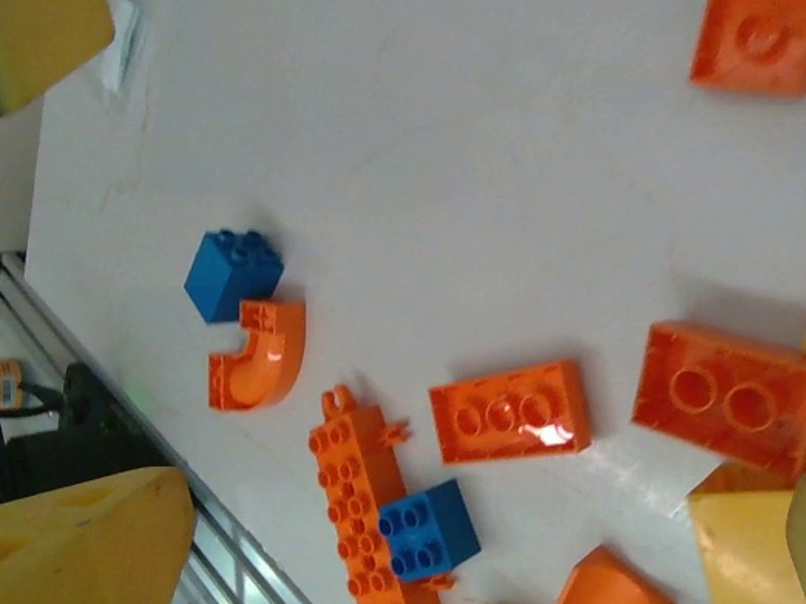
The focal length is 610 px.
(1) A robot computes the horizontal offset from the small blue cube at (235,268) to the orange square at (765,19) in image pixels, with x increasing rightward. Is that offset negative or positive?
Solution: positive
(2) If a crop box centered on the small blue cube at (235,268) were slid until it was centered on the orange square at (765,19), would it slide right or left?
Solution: right
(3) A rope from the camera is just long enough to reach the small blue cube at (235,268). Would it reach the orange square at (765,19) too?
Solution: yes
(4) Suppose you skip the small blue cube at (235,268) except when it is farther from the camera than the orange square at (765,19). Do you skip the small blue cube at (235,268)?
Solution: no
